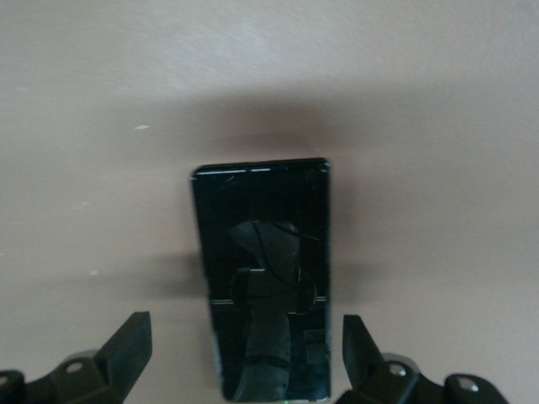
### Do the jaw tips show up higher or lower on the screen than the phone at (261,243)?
The jaw tips are lower in the image.

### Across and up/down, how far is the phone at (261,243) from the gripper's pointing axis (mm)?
Go 6 millimeters right and 37 millimeters up.

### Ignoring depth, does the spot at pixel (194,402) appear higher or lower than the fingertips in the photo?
In the photo, the spot at pixel (194,402) appears lower than the fingertips.

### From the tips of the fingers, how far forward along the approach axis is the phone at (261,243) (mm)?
Estimated 15 millimeters.

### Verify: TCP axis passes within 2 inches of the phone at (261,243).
yes

